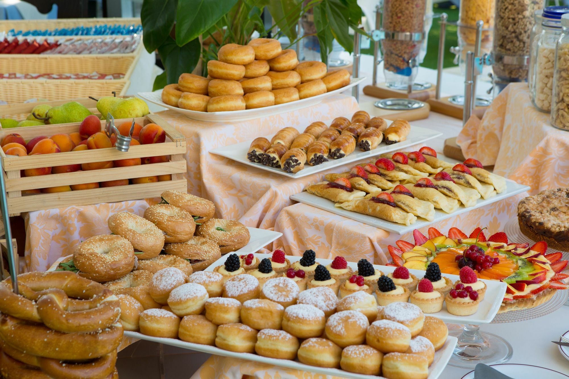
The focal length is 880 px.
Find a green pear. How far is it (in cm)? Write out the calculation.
Pixel: (129, 108)
Edges: (110, 110), (147, 106)
Span in the image = sqrt((147 - 110)**2 + (110 - 106)**2) = 37 px
Physical span ~ 7.2 cm
Distance = focal length * physical span / span in the image = 880 * 7.2 / 37 = 171.2 cm
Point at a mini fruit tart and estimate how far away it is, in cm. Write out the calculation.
Pixel: (390, 292)
Edges: (377, 287), (408, 298)
Span in the image = sqrt((408 - 377)**2 + (298 - 287)**2) = 33 px
Physical span ~ 4.6 cm
Distance = focal length * physical span / span in the image = 880 * 4.6 / 33 = 122.7 cm
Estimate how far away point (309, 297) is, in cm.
115.7
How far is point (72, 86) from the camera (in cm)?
258.0
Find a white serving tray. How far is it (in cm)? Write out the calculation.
Pixel: (447, 317)
Edges: (215, 260), (500, 304)
Span in the image = sqrt((500 - 215)**2 + (304 - 260)**2) = 288 px
Physical span ~ 39.5 cm
Distance = focal length * physical span / span in the image = 880 * 39.5 / 288 = 120.7 cm
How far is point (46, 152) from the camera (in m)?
1.465
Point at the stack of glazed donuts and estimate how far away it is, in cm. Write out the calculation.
Pixel: (252, 79)
Edges: (162, 91), (346, 70)
Span in the image = sqrt((346 - 162)**2 + (91 - 70)**2) = 185 px
Physical span ~ 37.2 cm
Distance = focal length * physical span / span in the image = 880 * 37.2 / 185 = 177.0 cm
